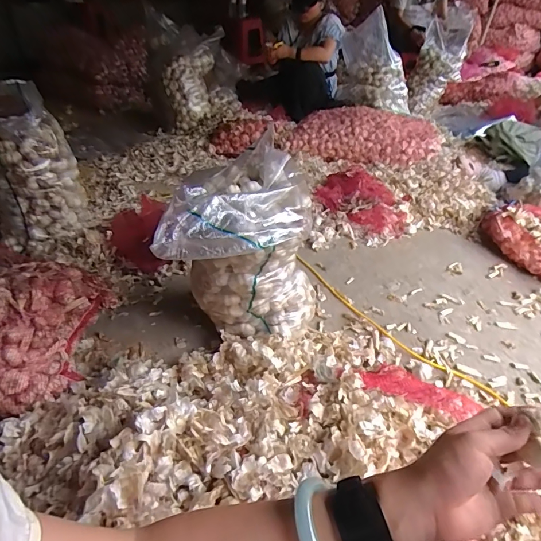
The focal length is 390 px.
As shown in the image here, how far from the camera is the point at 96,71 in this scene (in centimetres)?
229.3

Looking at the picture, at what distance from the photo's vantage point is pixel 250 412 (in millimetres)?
816

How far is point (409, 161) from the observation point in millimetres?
1914

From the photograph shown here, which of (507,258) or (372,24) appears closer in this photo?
(507,258)

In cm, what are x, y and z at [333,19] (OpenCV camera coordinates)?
(36.6, -145.4, 224.8)

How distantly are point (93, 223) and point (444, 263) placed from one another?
52.26 inches

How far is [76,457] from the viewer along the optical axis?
0.733 meters

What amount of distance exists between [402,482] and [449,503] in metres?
0.034

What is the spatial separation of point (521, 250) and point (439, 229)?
0.307 metres

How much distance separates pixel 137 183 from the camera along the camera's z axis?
1.761 meters

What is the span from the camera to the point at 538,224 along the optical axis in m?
1.456

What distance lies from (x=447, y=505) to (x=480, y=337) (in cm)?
98.2

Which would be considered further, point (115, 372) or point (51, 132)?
point (51, 132)

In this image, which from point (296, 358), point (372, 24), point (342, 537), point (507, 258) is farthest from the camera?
point (372, 24)

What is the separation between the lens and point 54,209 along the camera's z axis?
1.237 m

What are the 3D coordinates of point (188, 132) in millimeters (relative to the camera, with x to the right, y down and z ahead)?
(-441, -740, 2076)

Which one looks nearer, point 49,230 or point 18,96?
point 18,96

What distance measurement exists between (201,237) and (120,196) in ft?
3.646

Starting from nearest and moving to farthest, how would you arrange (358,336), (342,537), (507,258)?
(342,537), (358,336), (507,258)

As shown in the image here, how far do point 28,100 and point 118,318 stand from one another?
0.695 metres

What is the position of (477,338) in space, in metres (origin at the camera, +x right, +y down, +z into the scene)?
(0.603, 0.199, 1.130)

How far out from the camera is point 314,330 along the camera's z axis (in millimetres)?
1113

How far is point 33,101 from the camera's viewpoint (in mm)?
1152
